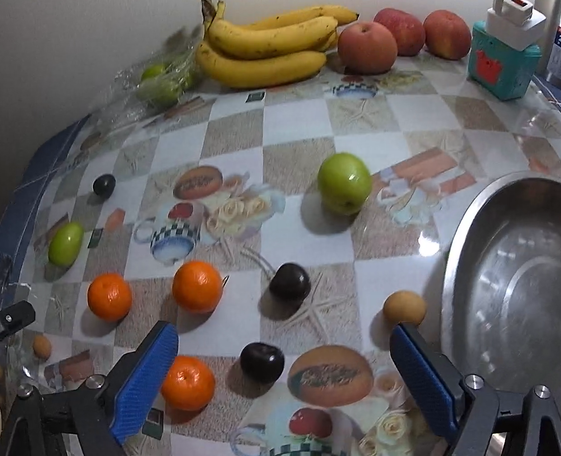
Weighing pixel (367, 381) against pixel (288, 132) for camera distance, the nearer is pixel (367, 381).
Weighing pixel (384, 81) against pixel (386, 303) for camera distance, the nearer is pixel (386, 303).
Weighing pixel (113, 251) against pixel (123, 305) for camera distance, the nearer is pixel (123, 305).
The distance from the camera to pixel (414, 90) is 26 centimeters.
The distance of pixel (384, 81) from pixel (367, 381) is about 31 centimeters.
